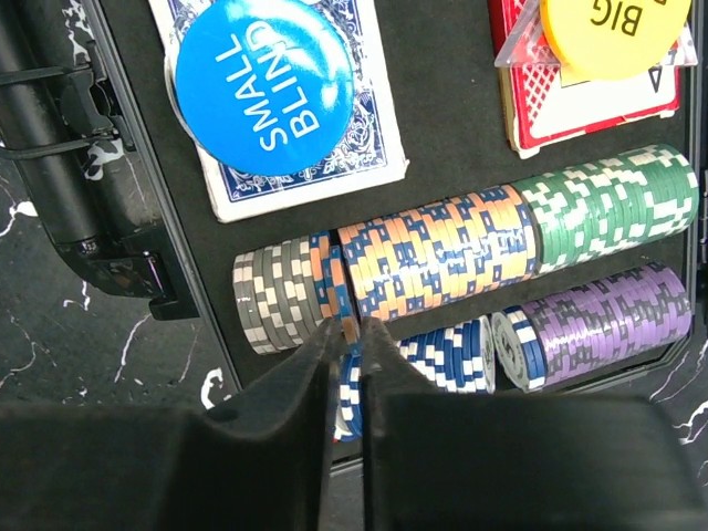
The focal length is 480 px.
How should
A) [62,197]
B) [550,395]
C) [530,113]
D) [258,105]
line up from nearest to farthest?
[550,395] → [258,105] → [530,113] → [62,197]

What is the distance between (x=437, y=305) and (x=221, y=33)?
0.369ft

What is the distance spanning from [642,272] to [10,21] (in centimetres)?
25.8

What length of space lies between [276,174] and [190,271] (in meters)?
0.05

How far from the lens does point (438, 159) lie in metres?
0.17

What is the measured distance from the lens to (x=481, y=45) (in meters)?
0.16

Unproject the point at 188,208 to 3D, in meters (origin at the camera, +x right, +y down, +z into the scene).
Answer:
(-0.056, -0.019, 0.165)

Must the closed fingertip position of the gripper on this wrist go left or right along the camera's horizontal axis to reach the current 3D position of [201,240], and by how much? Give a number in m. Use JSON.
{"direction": "left", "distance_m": 0.051}

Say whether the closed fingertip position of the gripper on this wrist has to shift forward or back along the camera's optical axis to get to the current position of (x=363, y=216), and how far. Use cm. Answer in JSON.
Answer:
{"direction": "forward", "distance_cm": 2.6}

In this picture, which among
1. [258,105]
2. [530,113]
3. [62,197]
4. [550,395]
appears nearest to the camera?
[550,395]

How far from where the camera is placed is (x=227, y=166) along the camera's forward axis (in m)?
0.16

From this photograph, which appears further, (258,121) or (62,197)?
(62,197)

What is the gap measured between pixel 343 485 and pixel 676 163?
23.3cm

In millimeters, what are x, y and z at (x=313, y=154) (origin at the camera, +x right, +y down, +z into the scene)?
(-12, -33, 144)

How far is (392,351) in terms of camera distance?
0.11m

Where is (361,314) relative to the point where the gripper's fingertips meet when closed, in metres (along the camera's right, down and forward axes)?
(0.004, -0.002, 0.020)

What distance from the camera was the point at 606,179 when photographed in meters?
0.17

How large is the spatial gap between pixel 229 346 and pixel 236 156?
7.6cm

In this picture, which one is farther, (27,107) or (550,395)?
(27,107)

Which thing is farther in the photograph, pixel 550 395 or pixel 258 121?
pixel 258 121

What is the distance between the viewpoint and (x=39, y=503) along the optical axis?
3.0 cm

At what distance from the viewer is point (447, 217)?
0.560 feet

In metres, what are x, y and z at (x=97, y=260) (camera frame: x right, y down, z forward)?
(-0.098, -0.002, 0.187)

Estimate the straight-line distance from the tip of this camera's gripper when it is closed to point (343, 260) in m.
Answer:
0.03

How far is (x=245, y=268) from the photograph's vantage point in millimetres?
168

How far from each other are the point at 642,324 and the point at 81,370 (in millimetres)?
252

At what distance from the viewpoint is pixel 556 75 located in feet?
0.53
